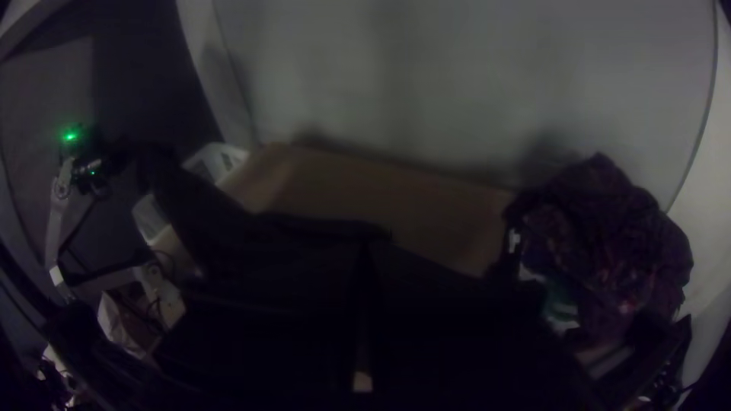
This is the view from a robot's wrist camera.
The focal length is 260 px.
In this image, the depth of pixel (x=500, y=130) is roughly 64.6 cm.
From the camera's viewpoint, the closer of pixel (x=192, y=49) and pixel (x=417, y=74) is pixel (x=417, y=74).
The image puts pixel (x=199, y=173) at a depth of 114.5 cm.
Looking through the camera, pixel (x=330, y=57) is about 80.9 cm away.
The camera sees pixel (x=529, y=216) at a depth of 31.6 cm.
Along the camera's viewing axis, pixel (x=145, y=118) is 125.7 cm out.
